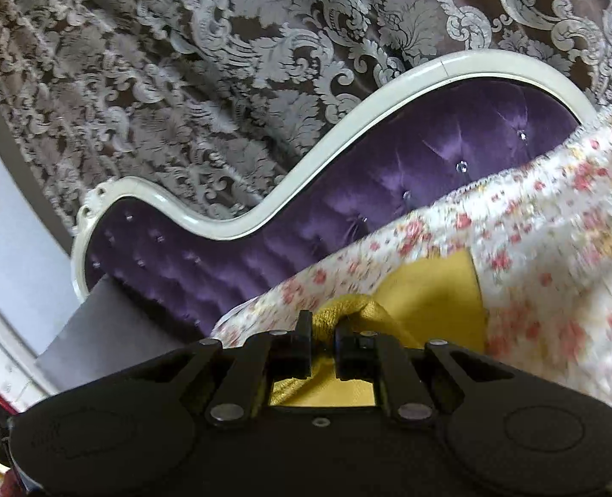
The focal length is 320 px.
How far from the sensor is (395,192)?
0.459m

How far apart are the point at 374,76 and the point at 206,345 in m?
0.481

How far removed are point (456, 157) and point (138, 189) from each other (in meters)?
0.777

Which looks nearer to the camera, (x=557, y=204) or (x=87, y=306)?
(x=557, y=204)

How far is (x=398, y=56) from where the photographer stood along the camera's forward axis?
0.415m

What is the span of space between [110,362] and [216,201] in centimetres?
48.9

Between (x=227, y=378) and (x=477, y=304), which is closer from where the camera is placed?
(x=227, y=378)

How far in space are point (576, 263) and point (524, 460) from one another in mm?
264

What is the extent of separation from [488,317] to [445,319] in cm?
4.2

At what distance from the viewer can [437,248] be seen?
14.66 inches

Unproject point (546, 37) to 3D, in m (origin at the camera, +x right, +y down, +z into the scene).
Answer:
(0.327, -0.294, 0.269)

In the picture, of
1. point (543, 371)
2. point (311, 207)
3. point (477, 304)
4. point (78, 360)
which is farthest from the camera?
point (78, 360)

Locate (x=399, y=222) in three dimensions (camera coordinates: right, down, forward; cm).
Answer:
(13.3, -3.7, 43.9)

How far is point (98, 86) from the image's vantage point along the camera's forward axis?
0.564 meters

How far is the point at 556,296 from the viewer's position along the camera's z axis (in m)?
0.203

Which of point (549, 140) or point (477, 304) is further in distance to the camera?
point (549, 140)

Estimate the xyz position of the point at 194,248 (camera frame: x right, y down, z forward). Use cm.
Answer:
(-28.6, 0.0, 78.0)

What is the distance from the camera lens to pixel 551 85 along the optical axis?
0.295 meters

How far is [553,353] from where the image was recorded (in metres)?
0.164

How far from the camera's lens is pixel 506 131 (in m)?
0.342

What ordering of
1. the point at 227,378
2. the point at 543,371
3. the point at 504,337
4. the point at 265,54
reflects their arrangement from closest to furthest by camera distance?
the point at 227,378 < the point at 543,371 < the point at 504,337 < the point at 265,54

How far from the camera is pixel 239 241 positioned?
72.0cm

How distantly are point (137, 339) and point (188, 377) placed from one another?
0.784m
